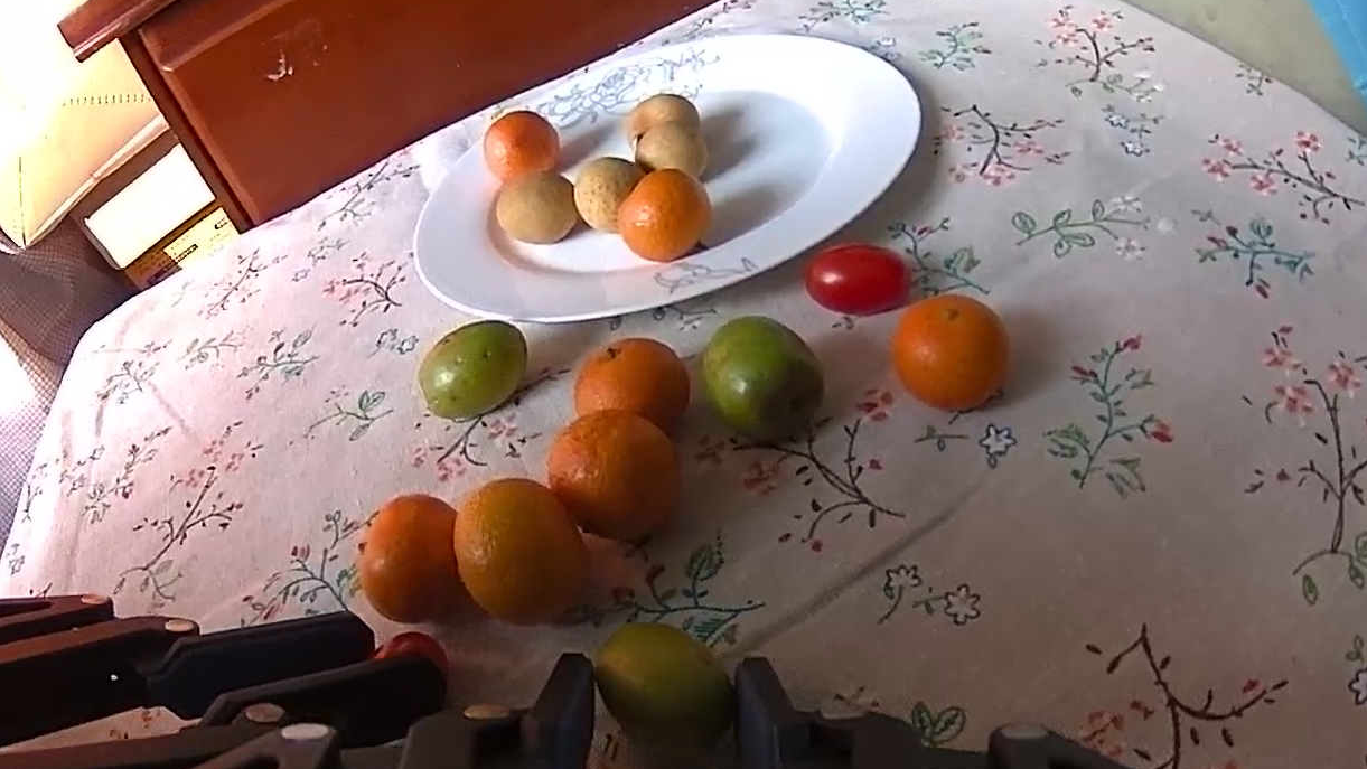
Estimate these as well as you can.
I'm curious how wide the green fruit near (x=760, y=376) is. (in mm) Tell me briefly.
That'd be about 32 millimeters.

I'm curious how wide the red tomato near (x=860, y=280) is. (in mm) Tell me briefly.
That'd be about 21 millimeters.

how far between the green fruit near (x=760, y=376) and the red tomato near (x=860, y=280)
(in mm) Tell me briefly.
About 51 millimeters.

What depth does the camera see the white plate at? (in mm) Tell me briefly.
I'd estimate 304 millimeters.

